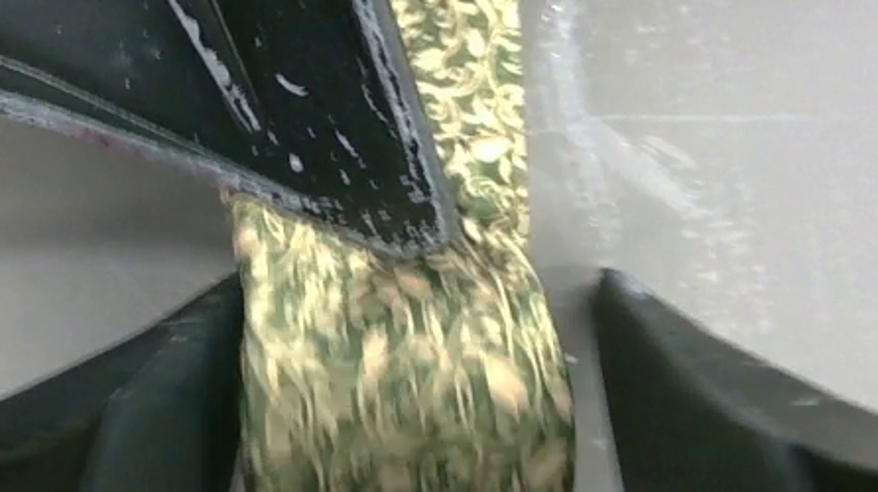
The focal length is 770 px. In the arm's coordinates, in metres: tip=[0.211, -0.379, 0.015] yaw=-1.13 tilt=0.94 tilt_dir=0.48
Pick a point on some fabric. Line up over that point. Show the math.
Fabric: pixel (412, 430)
Going straight down, the gripper lands at: (424, 292)
Gap right in the image: about 0.000 m
Gap up in the image: about -0.018 m
Image right, in the arm's axes = (cos(yaw), sin(yaw)) = (cos(-1.13), sin(-1.13)) = (0.427, -0.904)
Image up, in the arm's axes = (-sin(yaw), cos(yaw)) = (0.904, 0.427)
Move = gap right * image right + gap up * image up = 0.000 * (0.427, -0.904) + (-0.018) * (0.904, 0.427) = (-0.016, -0.008) m
Goal = tip + move = (0.211, -0.379) + (-0.016, -0.008) = (0.195, -0.387) m
Distance to move = sqrt((-0.016)^2 + (-0.008)^2) = 0.018 m
Already lined up (within 0.02 m)? 0.018 < 0.02, so yes
